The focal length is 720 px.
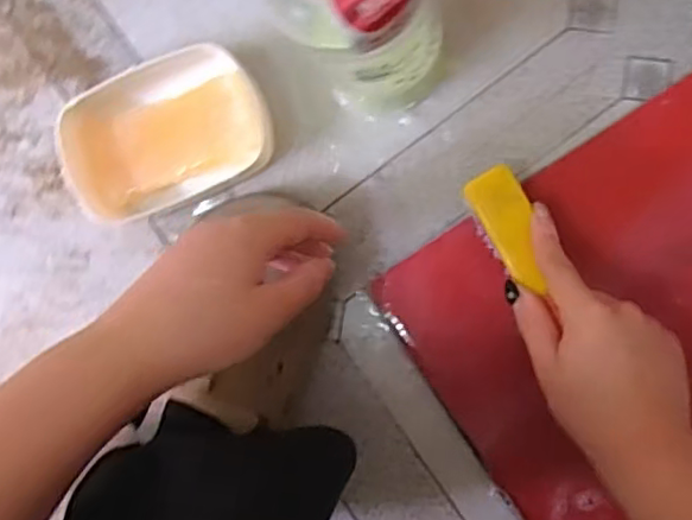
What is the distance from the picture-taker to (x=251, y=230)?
1.072 ft

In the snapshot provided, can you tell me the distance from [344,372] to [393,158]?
13.6 cm

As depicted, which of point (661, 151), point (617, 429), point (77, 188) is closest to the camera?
point (617, 429)

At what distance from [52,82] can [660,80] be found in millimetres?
390

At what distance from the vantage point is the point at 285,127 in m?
0.458

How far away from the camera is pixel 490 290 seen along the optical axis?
1.390ft

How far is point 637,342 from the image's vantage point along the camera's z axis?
0.346 m

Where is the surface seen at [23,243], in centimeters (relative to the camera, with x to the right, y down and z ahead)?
(-21.0, -1.2, 49.3)

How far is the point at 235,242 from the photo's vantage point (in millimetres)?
320

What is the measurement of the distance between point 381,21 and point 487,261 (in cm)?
18.4

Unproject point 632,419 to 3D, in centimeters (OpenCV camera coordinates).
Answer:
(13.5, 7.5, 33.1)

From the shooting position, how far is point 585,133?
0.420m

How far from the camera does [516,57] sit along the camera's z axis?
0.426 meters

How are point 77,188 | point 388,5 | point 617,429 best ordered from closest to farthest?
point 388,5, point 617,429, point 77,188

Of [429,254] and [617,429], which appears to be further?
[429,254]

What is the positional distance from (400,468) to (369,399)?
46mm

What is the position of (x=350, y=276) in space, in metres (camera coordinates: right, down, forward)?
(0.004, 0.010, 0.448)

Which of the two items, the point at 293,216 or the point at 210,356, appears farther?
the point at 293,216

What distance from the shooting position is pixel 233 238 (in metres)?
0.320

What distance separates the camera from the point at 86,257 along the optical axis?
48.9cm

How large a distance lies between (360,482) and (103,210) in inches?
9.16

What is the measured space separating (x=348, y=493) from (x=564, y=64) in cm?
29.4
